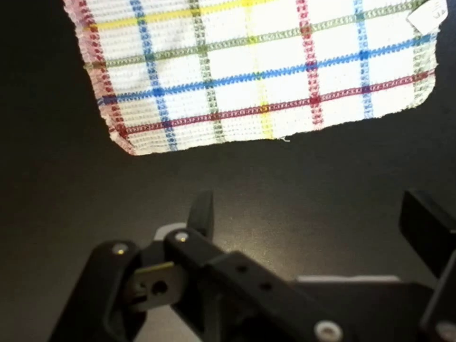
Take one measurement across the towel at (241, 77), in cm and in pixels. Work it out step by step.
Actual size ≈ 28.8 cm
Endpoints: (90, 77), (435, 77)
Apparent size = 435 - 90 = 345 px
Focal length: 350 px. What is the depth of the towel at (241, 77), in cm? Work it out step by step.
Depth = focal length * actual size / apparent size = 350 * 28.8 / 345 = 29.2 cm
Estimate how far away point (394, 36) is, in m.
0.28
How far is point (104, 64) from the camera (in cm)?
28.1
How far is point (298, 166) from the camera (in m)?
0.33
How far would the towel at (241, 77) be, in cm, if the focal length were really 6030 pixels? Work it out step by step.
Depth = focal length * actual size / apparent size = 6030 * 28.8 / 345 = 503.4 cm
